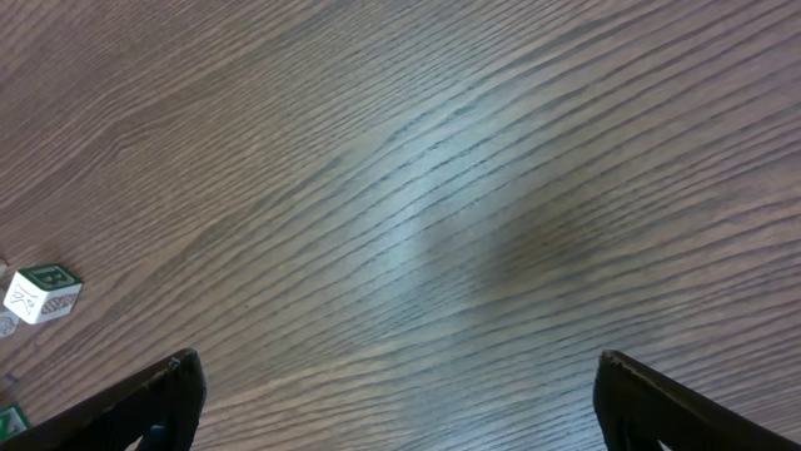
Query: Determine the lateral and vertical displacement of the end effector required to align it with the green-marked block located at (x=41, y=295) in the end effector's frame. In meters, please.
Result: Left: 0.26 m and down: 0.10 m.
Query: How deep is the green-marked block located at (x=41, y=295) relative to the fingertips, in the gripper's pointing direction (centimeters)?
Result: 17 cm.
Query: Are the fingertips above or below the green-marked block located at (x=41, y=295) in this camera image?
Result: Below.
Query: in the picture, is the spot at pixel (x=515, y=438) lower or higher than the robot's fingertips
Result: Lower.
